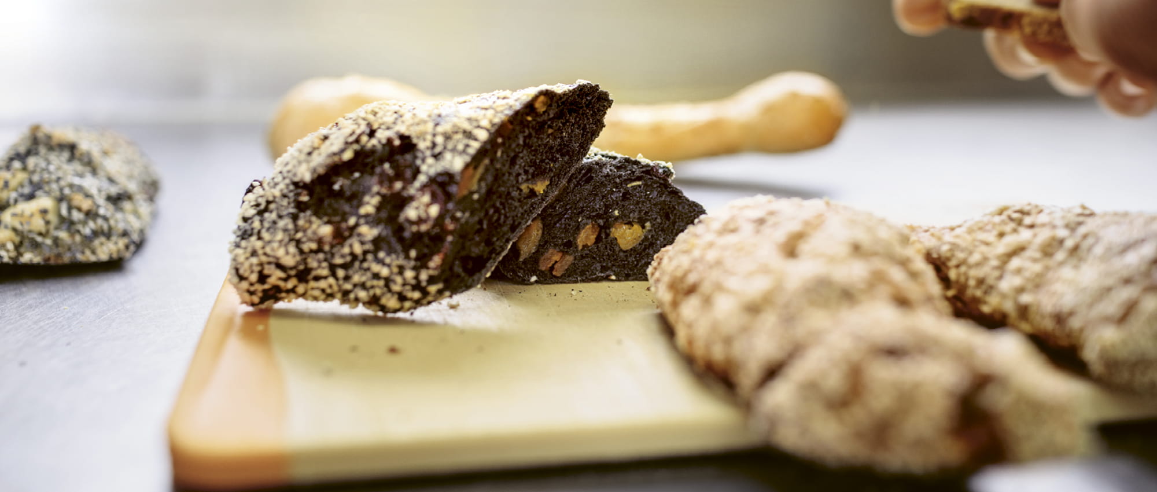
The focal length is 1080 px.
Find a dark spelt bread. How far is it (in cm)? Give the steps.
Pixel: (409, 195)
Opposite edges: (229, 275), (607, 105)
Size in pixels = √((607 - 229)² + (275 - 105)²) = 414 px
Real size ≈ 11.7 cm
Distance from the camera = focal length × real size / size in pixels = 1080 × 11.7 / 414 = 30.5 cm
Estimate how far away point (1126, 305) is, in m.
0.26
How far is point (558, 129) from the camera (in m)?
0.33
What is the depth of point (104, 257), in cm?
38.7
